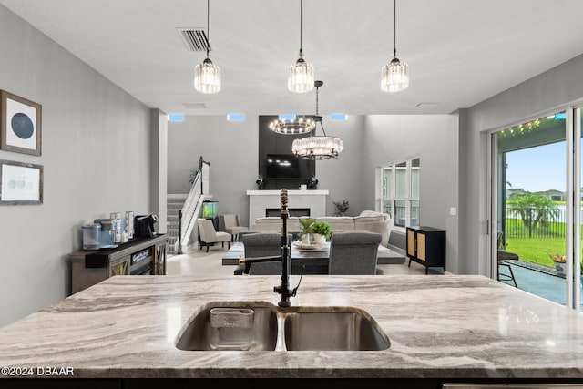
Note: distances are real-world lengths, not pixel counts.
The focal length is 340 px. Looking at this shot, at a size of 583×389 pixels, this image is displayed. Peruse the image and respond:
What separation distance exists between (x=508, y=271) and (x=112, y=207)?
509 centimetres

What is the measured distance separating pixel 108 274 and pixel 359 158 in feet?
28.7

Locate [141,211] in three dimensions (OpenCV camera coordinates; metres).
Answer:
(-2.15, 0.25, 4.95)

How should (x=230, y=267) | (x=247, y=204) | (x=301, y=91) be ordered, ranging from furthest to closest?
1. (x=247, y=204)
2. (x=230, y=267)
3. (x=301, y=91)

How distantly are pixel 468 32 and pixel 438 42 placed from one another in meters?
0.24

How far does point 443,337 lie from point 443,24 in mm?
2480

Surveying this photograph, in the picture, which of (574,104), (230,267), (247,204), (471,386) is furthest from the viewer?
(247,204)

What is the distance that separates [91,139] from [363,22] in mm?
2885

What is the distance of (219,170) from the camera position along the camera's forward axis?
1029cm

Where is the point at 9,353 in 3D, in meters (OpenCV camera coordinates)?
(-0.74, 0.42, 0.90)

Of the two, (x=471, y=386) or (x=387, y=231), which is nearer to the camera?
(x=471, y=386)

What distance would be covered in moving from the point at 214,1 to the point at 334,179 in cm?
853

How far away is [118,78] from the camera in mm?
3916

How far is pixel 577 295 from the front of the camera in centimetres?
344

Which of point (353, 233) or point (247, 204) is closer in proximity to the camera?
point (353, 233)

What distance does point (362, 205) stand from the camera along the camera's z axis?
34.6ft

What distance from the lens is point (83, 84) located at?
344 cm

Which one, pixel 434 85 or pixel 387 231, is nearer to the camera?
pixel 434 85

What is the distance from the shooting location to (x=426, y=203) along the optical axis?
21.9 ft

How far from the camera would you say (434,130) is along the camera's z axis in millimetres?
6355

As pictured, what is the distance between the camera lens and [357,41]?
9.63 ft

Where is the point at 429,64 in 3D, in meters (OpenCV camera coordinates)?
(1.37, -1.30, 3.42)

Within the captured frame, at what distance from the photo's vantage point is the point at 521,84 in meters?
4.03
